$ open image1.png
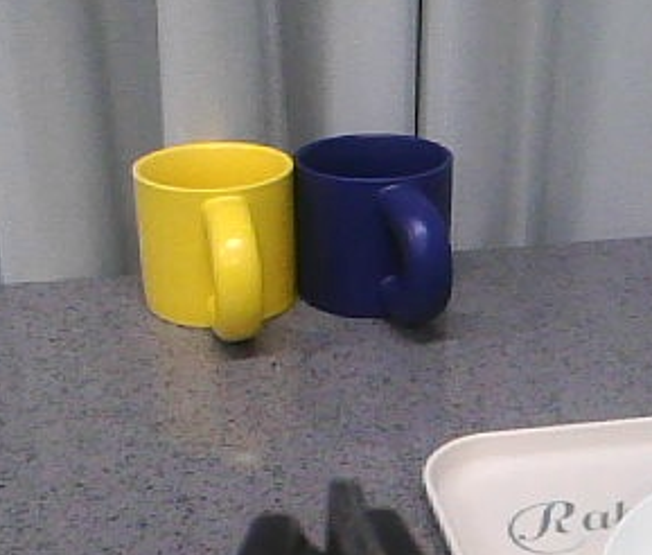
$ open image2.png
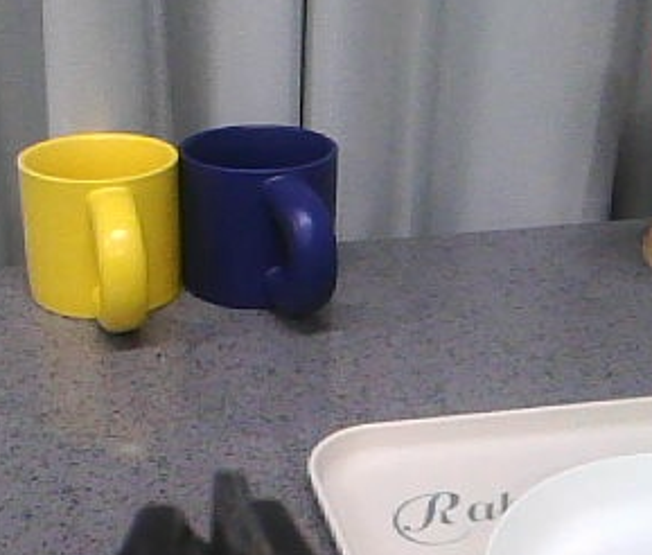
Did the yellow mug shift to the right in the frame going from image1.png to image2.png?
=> no
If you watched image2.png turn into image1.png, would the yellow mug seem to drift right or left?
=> right
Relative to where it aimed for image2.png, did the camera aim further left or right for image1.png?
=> left
